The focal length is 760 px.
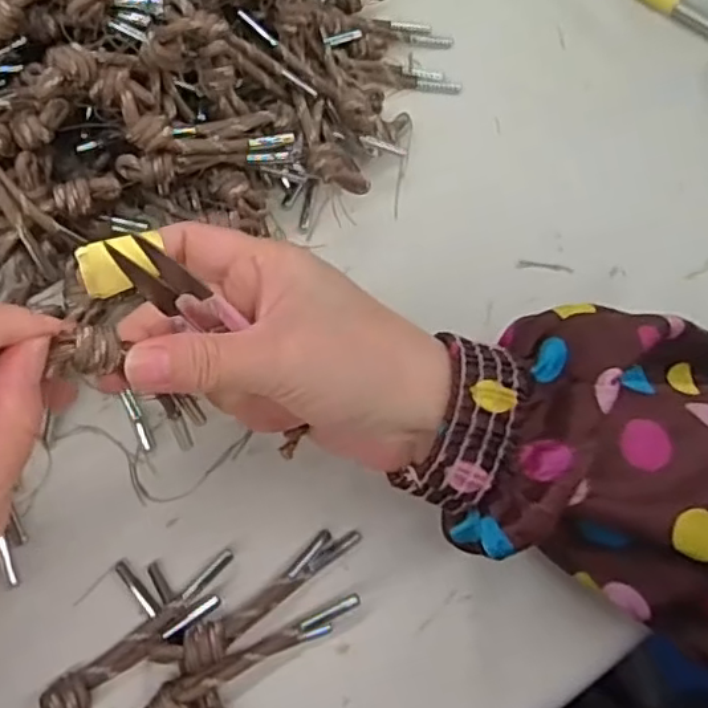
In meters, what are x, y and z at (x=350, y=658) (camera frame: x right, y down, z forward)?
(-0.004, 0.114, 0.311)

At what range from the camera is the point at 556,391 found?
10.47 inches

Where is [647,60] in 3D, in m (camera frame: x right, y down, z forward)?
(0.161, -0.167, 0.422)

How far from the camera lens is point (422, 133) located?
38.9cm

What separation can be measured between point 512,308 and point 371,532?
123 mm

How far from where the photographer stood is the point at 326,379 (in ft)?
0.821

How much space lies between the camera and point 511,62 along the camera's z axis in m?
0.412

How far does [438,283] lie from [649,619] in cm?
16.0

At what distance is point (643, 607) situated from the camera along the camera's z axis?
29.9cm

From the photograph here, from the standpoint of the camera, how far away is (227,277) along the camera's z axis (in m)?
0.274

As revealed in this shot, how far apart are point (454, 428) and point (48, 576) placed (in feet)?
0.558

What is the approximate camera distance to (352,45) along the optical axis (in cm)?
38.7

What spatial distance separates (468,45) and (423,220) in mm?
117

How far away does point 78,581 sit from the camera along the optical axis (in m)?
0.303

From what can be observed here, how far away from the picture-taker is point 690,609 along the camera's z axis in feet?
0.957

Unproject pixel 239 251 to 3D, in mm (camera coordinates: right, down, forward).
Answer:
(-43, -40, 271)

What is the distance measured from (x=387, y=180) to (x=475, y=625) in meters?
0.202

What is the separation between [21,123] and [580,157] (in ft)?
0.907
